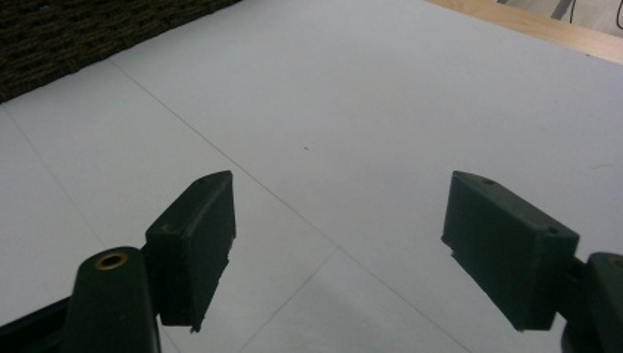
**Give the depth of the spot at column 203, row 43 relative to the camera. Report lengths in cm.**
31.8

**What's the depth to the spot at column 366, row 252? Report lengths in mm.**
179

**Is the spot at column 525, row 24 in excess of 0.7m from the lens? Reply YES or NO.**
NO.

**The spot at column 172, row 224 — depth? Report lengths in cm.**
6.9

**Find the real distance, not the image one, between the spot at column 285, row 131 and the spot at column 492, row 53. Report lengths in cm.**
21.2

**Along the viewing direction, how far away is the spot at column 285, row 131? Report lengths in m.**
0.239

